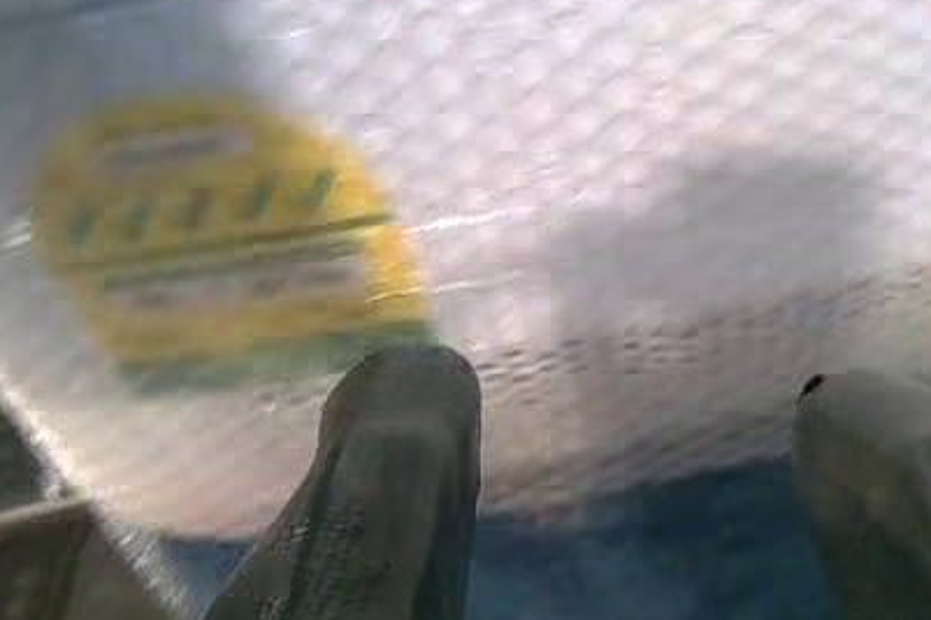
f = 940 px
Can I get the width of the yellow sticker in cm? Just the number.
Answer: 8.0
